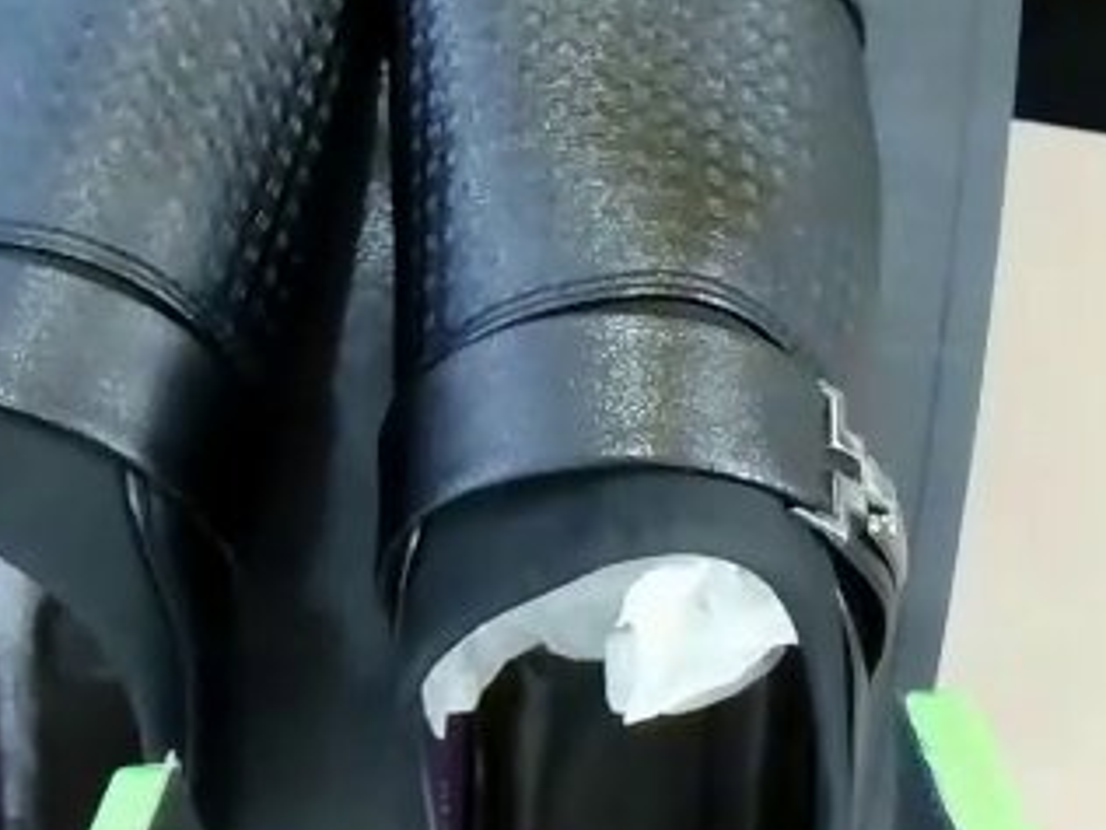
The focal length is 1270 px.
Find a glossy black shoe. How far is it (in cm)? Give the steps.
Pixel: (638, 215)
Edge pixels: (400, 392), (841, 392)
Size in the image = 841 − 400 = 441 px
True size ≈ 5.9 cm
Distance = focal length × true size ÷ size in the image = 1270 × 5.9 ÷ 441 = 17.0 cm
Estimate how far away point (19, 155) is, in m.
0.173
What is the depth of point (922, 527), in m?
0.248
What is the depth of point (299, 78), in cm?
19.7
